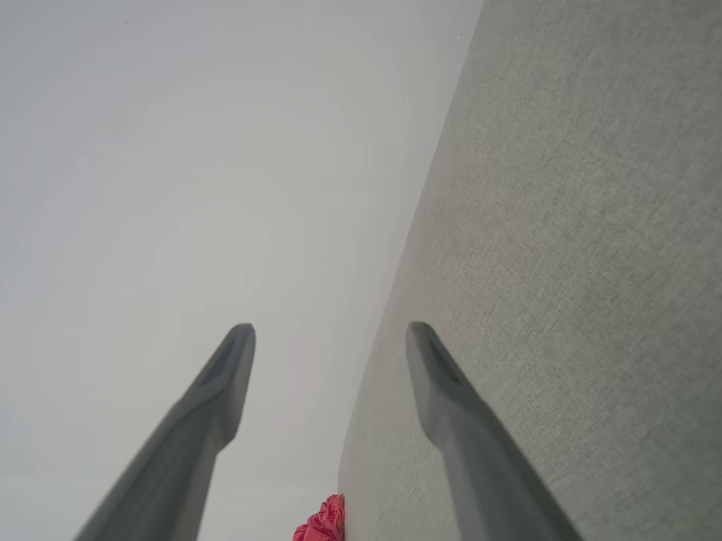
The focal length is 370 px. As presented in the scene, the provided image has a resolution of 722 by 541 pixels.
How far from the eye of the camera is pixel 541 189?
0.668 ft

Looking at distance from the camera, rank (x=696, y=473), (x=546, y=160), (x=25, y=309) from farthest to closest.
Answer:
(x=25, y=309) > (x=546, y=160) > (x=696, y=473)

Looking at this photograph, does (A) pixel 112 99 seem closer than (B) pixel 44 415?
Yes

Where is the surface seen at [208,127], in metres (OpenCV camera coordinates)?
(-0.217, -0.205, 0.507)

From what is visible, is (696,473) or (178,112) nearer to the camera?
(696,473)

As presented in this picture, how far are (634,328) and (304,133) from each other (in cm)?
48.8

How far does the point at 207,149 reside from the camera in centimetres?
52.0

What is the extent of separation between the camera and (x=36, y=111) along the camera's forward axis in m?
0.421

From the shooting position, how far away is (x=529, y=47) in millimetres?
231

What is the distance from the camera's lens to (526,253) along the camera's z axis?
210mm

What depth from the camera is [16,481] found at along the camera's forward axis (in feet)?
2.365

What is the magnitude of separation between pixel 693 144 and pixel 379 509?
0.417m

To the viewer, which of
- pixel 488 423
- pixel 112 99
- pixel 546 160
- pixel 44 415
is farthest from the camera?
pixel 44 415

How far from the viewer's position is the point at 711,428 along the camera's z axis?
0.403 feet

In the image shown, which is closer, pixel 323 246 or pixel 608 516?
pixel 608 516

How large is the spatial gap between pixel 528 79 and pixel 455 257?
125 millimetres

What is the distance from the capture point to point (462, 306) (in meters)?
0.268

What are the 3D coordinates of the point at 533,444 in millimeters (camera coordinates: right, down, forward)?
(85, 87, 192)

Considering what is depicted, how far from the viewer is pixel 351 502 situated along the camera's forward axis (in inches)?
21.24

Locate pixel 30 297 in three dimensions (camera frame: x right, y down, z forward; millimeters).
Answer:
(-531, 45, 536)

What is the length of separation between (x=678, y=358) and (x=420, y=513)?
24.1cm

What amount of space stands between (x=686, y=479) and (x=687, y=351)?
4.2 centimetres

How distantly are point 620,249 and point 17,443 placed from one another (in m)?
1.032
